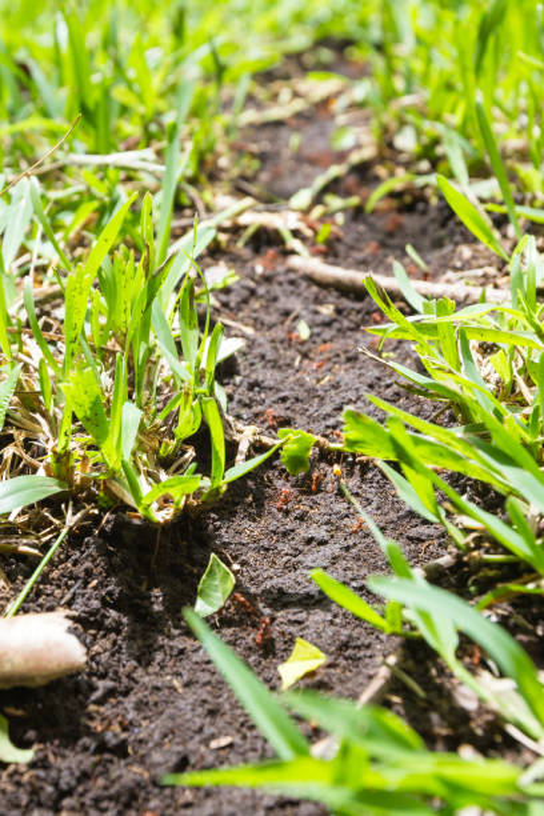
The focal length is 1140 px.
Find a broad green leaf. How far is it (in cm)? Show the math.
Pixel: (251, 694)
Edge pixels: (186, 610), (300, 755)
Span in the image = √((300 - 186)² + (755 - 610)²) = 184 px
Actual span ≈ 3.6 cm
Distance = focal length · actual span / span in the image = 1140 · 3.6 / 184 = 22.3 cm
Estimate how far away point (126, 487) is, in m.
0.285
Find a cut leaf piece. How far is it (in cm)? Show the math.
Pixel: (214, 587)
Edge pixels: (204, 616), (222, 562)
Span in the image = √((222 - 204)² + (616 - 562)²) = 57 px
Actual span ≈ 1.4 cm
Distance = focal length · actual span / span in the image = 1140 · 1.4 / 57 = 28.0 cm
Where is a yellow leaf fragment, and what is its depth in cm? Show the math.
Pixel: (300, 663)
Edge pixels: (282, 690), (315, 647)
Span in the image = √((315 - 282)² + (690 - 647)²) = 54 px
Actual span ≈ 1.3 cm
Distance = focal length · actual span / span in the image = 1140 · 1.3 / 54 = 27.4 cm
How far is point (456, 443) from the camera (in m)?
0.271
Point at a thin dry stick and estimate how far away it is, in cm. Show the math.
Pixel: (388, 282)
Edge pixels: (290, 268), (508, 298)
Span in the image = √((508 - 290)² + (298 - 268)²) = 220 px
Actual span ≈ 7.5 cm
Distance = focal length · actual span / span in the image = 1140 · 7.5 / 220 = 38.9 cm
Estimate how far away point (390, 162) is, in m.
0.472
